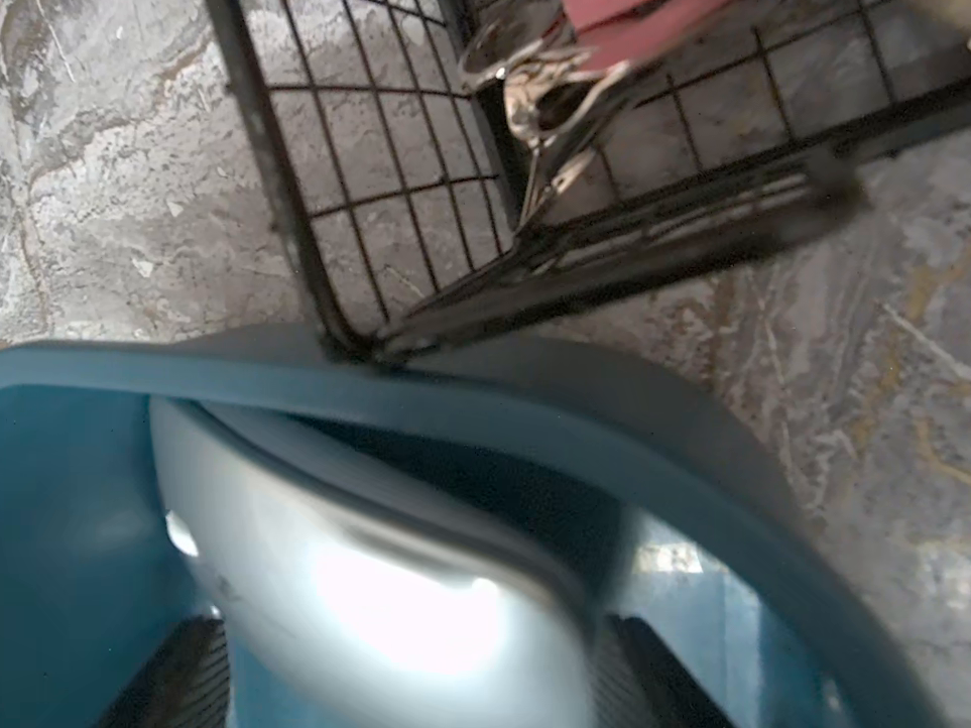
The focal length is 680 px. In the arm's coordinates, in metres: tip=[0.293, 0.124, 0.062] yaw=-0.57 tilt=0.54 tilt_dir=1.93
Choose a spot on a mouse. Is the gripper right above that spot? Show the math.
Mouse: pixel (378, 561)
Where the gripper would land: (428, 641)
Offset right in the picture ≈ -0.008 m
Offset up in the picture ≈ 0.010 m
Picture right, in the arm's axes = (cos(yaw), sin(yaw)) = (cos(-0.57), sin(-0.57)) = (0.842, -0.540)
Picture up, in the arm's axes = (-sin(yaw), cos(yaw)) = (0.540, 0.842)
Move = offset right * picture right + offset up * picture up = -0.008 * (0.842, -0.540) + 0.010 * (0.540, 0.842) = (-0.001, 0.013) m
Target = tip + move = (0.293, 0.124) + (-0.001, 0.013) = (0.292, 0.137) m
Distance to move = sqrt((-0.001)^2 + 0.013^2) = 0.013 m
Lined up (within 0.02 m)? 0.013 < 0.02, so yes
